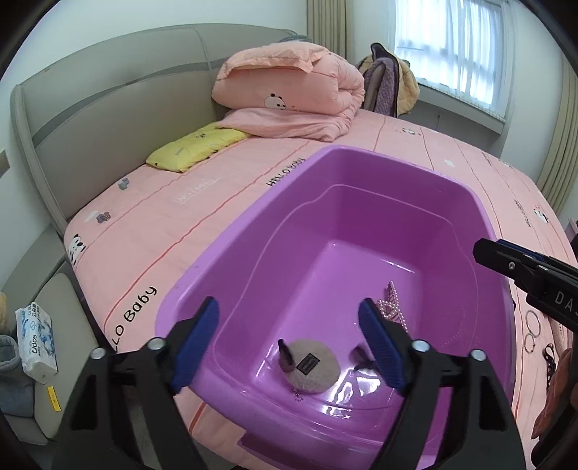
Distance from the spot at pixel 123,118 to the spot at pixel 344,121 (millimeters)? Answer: It's about 961 millimeters.
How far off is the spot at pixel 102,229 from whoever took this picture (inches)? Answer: 18.2 inches or so.
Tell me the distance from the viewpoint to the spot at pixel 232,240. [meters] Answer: About 0.171 meters.
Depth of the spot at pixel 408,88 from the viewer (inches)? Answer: 49.5 inches from the camera.
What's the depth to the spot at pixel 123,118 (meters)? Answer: Around 0.565 meters.
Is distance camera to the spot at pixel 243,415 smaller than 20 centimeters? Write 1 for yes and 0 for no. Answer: 1
